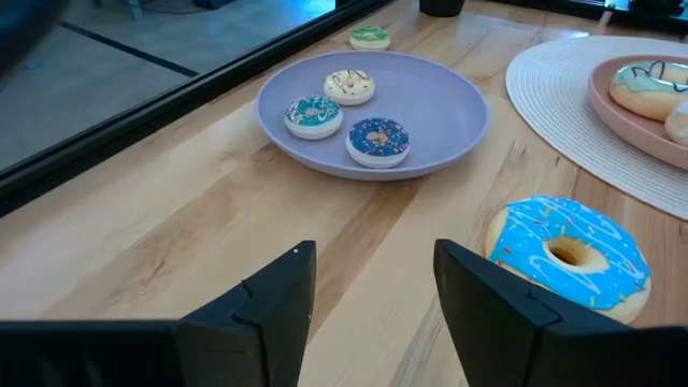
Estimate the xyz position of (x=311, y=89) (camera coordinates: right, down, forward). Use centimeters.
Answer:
(-3.4, -10.2, 32.9)

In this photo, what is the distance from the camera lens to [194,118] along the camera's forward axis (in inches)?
12.24

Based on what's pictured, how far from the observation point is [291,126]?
28.0cm

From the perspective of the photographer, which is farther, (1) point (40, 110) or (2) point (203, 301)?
(1) point (40, 110)

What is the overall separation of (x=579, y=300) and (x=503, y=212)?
0.061 m

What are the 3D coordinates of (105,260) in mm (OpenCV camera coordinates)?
(-144, 38, 206)

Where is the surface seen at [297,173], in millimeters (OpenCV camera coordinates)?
(-37, -18, 262)

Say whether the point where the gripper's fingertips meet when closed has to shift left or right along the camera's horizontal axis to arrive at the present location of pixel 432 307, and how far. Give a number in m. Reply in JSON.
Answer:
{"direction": "right", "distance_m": 0.036}

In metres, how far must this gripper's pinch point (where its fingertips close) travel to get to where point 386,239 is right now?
0.111

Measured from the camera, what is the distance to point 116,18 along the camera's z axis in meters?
2.443

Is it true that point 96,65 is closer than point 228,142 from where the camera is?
No

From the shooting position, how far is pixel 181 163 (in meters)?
0.268

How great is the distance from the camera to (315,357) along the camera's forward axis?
16.9cm

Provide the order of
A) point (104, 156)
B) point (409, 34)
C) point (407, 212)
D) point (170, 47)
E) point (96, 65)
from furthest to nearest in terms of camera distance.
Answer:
point (170, 47), point (96, 65), point (409, 34), point (104, 156), point (407, 212)

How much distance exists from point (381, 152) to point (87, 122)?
1.812 metres

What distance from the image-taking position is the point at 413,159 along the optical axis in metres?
0.265

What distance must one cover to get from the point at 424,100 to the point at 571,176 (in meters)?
0.138

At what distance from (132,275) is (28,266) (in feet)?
0.211

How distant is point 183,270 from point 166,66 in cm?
214.3

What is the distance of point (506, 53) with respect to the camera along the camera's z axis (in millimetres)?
416

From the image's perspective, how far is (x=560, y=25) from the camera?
19.09 inches

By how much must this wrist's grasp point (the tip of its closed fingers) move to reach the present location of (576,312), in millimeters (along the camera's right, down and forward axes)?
(31, 2, -47)

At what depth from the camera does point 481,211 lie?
237 millimetres

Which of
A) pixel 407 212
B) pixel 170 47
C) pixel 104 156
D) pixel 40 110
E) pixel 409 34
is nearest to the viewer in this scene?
pixel 407 212

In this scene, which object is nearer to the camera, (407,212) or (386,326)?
(386,326)

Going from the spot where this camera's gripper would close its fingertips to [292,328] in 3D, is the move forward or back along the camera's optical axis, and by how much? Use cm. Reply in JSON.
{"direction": "back", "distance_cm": 3.3}

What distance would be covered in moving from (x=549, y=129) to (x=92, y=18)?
3.148 meters
